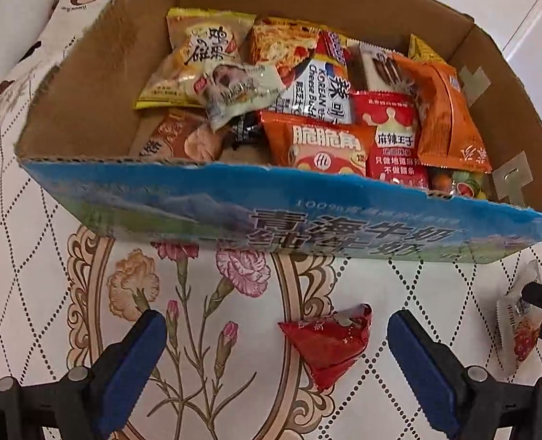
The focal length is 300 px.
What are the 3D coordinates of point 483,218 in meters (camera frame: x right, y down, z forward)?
(0.107, -0.002, 0.122)

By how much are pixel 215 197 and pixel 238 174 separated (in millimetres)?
23

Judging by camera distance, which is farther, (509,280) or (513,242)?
(509,280)

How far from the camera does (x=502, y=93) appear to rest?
0.201 m

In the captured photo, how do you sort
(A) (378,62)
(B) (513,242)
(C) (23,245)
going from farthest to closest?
1. (A) (378,62)
2. (C) (23,245)
3. (B) (513,242)

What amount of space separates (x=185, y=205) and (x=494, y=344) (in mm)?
276

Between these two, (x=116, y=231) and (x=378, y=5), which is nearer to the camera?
(x=116, y=231)

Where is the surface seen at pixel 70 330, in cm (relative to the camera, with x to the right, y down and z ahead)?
(-16.1, 8.7, 18.4)

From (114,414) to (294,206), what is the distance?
4.02 inches

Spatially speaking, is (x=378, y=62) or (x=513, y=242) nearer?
(x=513, y=242)

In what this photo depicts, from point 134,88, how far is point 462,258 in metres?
0.299

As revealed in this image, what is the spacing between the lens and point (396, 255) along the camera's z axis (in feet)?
0.648

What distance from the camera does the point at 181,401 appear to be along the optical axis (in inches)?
7.06

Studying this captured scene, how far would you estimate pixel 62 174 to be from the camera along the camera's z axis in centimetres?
10.1

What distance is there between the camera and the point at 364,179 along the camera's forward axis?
100mm

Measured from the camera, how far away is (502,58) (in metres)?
0.191

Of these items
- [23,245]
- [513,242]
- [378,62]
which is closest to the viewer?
[513,242]

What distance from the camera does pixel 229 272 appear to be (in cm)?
20.6

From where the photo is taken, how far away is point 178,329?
193 mm

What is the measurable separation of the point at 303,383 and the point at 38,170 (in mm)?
206

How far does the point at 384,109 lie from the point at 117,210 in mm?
210

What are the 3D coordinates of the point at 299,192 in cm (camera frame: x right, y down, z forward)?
(1.1, -1.0, 11.1)

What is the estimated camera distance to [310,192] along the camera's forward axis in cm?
11.0
